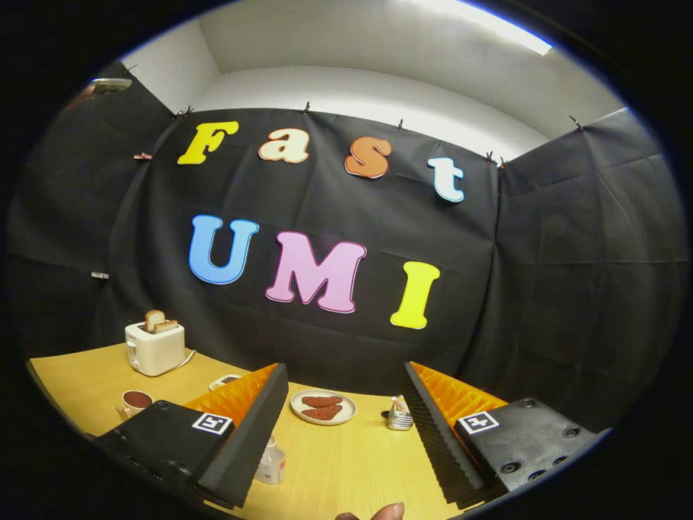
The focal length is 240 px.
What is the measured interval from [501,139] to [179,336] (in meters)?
1.964

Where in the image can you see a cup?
(135,401)

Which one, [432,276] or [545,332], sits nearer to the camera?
[545,332]

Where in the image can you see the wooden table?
(343,462)

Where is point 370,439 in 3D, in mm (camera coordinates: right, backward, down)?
(61, -439, 533)

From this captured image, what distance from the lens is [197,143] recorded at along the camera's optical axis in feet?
3.020

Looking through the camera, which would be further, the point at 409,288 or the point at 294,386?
the point at 409,288

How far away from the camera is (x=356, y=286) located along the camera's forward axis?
0.872 metres

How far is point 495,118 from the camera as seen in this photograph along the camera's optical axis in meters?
1.084

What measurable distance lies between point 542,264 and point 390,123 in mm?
1029

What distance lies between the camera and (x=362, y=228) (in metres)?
0.904

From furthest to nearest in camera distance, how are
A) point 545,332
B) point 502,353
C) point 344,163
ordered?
point 344,163, point 502,353, point 545,332

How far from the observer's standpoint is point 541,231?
2.289 feet

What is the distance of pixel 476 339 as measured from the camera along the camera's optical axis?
0.852 m

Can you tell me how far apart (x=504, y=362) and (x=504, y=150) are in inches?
51.69

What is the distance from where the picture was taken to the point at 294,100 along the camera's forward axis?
102.2 centimetres

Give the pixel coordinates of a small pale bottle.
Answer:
(272,464)

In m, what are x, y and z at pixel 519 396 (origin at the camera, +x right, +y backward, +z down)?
(0.625, -0.532, 0.558)

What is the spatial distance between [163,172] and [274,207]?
75.7cm

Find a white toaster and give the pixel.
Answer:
[154, 348]

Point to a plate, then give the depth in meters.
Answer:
(323, 407), 0.572 meters

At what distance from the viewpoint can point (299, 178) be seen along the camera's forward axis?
91.9 cm

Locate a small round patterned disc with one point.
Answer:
(224, 380)
